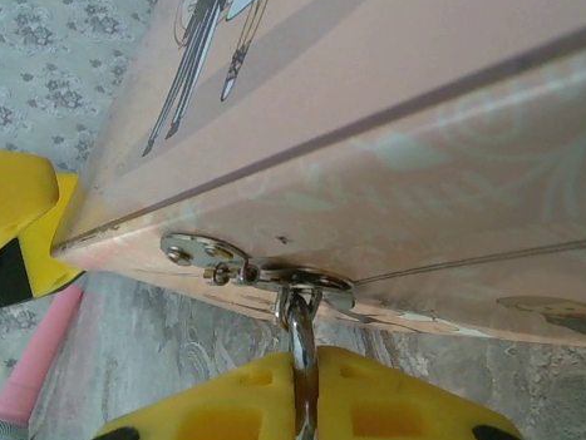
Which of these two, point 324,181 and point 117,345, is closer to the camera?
point 324,181

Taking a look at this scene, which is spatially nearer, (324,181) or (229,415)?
(324,181)

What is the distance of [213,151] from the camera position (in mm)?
73

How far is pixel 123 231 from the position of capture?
100mm

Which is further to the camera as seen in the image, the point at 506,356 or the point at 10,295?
the point at 10,295

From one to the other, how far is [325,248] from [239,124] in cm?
2.3

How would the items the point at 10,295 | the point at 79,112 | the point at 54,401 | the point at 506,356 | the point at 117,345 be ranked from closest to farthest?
the point at 506,356, the point at 10,295, the point at 117,345, the point at 54,401, the point at 79,112

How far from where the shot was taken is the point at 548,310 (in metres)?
0.08

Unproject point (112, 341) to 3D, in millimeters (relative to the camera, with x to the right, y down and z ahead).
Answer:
(-132, 88, 365)

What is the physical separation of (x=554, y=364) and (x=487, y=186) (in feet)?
0.25

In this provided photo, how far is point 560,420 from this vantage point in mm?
100

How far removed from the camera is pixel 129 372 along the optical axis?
31.1 cm

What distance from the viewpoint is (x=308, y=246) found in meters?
0.08

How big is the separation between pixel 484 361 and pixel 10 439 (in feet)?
1.48

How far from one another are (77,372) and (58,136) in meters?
0.35

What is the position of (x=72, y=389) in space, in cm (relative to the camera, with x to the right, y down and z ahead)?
(-17.8, 13.6, 40.4)

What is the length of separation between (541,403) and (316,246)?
66 mm

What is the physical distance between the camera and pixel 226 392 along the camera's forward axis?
7.6cm

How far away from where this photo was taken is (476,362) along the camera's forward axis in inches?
4.70

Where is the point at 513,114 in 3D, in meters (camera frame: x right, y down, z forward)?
(0.016, -0.008, 0.036)

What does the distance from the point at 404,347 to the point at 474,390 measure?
25mm

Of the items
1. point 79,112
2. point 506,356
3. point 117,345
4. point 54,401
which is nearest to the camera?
point 506,356

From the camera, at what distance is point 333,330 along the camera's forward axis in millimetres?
167
